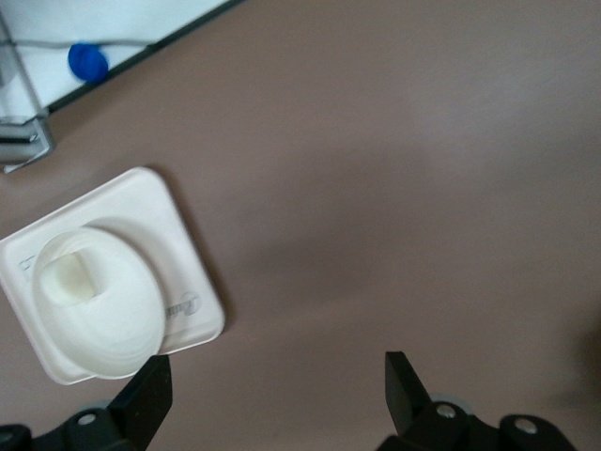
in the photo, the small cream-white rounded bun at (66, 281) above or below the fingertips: Above.
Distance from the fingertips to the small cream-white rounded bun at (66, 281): 41.0 centimetres.
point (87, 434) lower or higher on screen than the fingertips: Lower.
